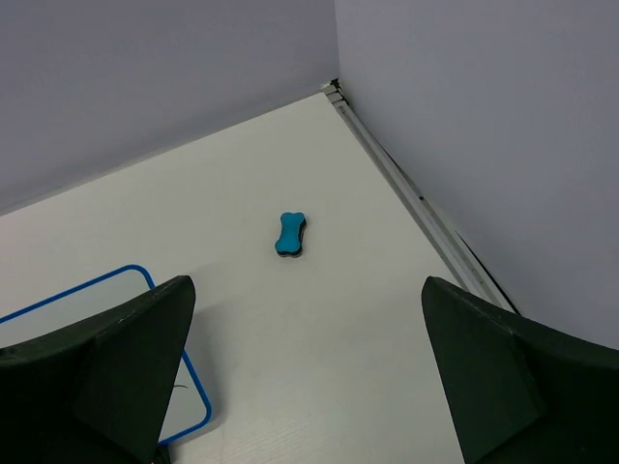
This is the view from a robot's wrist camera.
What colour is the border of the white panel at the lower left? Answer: The border of the white panel is blue.
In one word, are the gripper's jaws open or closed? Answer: Open
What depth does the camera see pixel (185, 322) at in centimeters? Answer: 14.1 cm
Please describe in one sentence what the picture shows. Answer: The picture shows two dark gripper fingers in front of a plain white surface that holds a small bone-shaped object and a framed white panel, with a metal rail along the right side and grey walls beyond.
